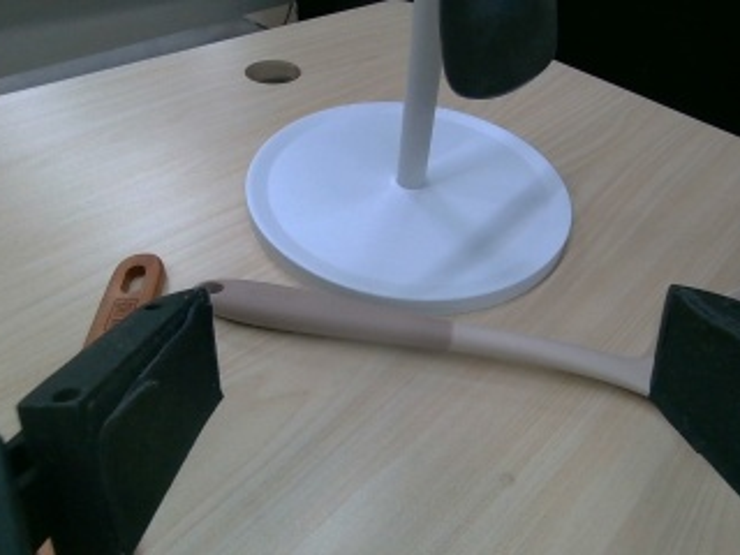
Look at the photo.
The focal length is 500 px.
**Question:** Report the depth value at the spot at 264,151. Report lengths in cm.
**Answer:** 34.1 centimeters

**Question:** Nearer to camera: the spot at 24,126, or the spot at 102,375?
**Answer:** the spot at 102,375

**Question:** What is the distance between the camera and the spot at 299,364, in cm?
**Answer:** 23.9 centimeters

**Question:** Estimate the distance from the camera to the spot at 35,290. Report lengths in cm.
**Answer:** 26.2 centimeters

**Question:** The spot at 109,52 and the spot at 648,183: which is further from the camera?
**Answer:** the spot at 109,52

